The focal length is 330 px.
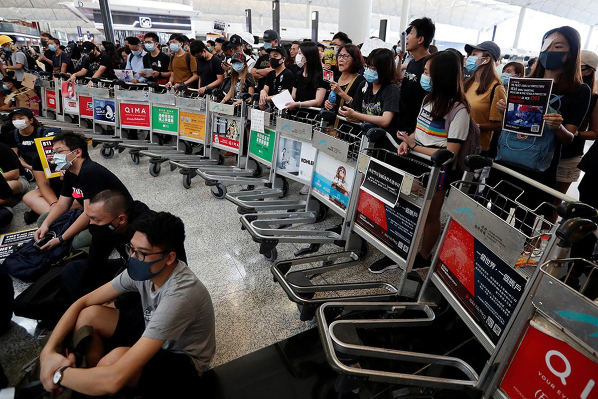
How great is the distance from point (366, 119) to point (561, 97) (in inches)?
50.9

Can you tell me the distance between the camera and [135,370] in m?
1.42

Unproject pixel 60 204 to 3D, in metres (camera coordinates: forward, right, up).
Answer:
(2.89, -2.07, -0.05)

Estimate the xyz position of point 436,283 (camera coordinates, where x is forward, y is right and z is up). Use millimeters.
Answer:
(1855, 764, -464)

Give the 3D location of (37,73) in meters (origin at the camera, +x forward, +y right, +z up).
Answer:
(7.97, -6.26, 3.01)

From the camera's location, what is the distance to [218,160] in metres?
4.82

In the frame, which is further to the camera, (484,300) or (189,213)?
(189,213)

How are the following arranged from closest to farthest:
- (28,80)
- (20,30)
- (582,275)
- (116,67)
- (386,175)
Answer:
(386,175)
(582,275)
(28,80)
(116,67)
(20,30)

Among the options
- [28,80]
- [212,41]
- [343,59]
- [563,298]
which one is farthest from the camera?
[212,41]

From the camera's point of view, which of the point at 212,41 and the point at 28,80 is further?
the point at 212,41

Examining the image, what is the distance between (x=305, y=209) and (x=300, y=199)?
621mm

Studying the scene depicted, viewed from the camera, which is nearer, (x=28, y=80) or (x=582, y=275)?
(x=582, y=275)

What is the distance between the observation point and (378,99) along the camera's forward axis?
109 inches

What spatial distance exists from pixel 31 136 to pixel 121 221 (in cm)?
323

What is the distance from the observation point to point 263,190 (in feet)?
12.1

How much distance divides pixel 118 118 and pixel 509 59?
16674 mm

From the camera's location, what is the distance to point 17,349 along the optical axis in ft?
6.68

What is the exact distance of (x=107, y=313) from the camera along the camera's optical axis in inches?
72.3

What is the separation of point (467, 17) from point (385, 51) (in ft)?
141

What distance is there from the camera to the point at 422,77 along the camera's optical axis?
237 centimetres

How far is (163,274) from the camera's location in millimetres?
1645

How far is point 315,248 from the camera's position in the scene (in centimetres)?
301

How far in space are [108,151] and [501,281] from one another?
5.86 metres
